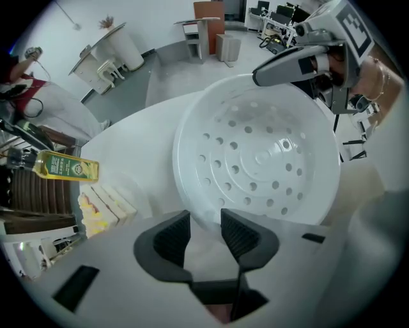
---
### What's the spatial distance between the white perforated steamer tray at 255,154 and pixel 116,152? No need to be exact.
26 cm

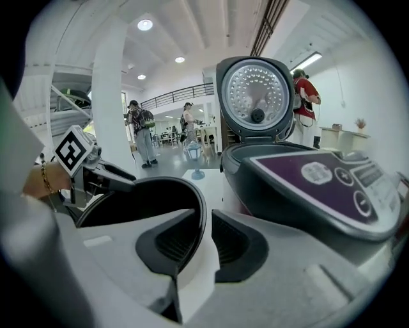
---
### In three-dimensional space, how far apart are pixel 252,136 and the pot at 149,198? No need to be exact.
34 cm

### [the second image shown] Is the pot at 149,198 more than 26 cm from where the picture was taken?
no

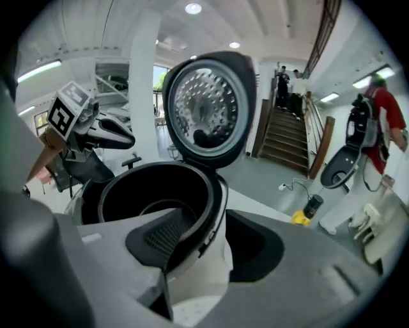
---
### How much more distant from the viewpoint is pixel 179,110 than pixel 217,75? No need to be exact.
11 cm

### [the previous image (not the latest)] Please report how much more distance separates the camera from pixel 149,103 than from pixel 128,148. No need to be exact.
446 cm

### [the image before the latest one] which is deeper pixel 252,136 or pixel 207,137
pixel 207,137

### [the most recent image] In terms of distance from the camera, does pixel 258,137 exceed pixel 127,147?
yes

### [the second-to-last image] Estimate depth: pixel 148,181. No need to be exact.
18 cm

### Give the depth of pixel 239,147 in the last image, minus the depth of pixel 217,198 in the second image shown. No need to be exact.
-15 cm

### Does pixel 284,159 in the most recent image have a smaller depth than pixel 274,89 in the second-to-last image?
no

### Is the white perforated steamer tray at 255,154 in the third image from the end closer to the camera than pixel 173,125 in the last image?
yes

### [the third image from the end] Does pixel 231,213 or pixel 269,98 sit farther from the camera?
pixel 269,98

